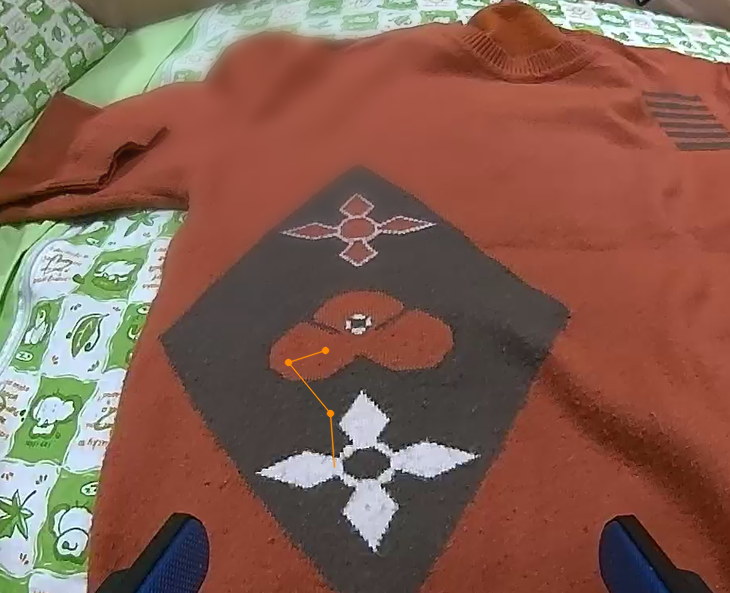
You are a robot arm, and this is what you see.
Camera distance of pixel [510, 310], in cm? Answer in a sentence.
It's 20 centimetres away.
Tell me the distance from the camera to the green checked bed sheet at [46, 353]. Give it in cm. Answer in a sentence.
It's about 22 centimetres away.
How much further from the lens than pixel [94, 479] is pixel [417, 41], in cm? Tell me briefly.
Just about 22 centimetres.
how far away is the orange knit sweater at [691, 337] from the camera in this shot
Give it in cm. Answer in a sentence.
The camera is 18 centimetres from the orange knit sweater at [691, 337].
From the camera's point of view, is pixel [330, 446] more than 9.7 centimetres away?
Yes
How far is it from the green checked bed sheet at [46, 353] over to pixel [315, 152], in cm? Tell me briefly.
Somewhere around 20 centimetres.
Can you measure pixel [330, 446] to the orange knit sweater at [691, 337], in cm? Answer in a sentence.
That's roughly 16 centimetres.
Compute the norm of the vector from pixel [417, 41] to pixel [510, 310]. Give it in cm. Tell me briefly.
approx 30 centimetres
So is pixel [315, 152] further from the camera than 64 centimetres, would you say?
No
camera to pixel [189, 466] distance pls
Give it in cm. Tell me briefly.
Looks like 16 centimetres.
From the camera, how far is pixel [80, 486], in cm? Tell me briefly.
About 16 centimetres.
